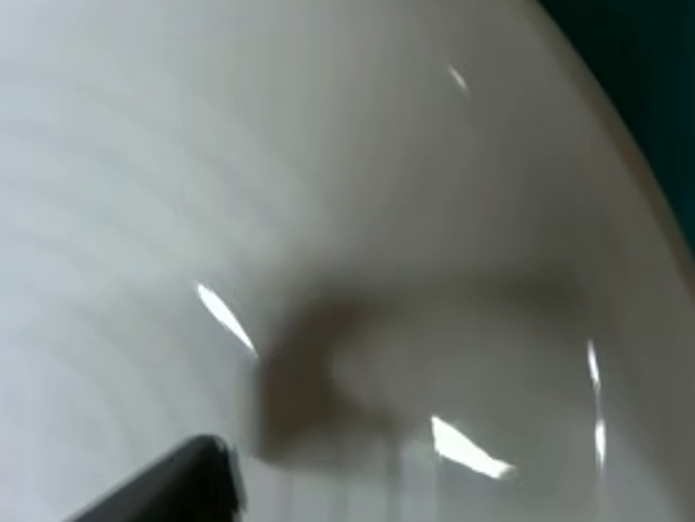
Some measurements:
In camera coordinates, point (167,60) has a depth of 9.1 centimetres.
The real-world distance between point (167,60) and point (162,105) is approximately 0.5 centimetres.
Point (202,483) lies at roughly 9.1 centimetres from the camera.
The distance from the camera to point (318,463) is 10.4 centimetres.
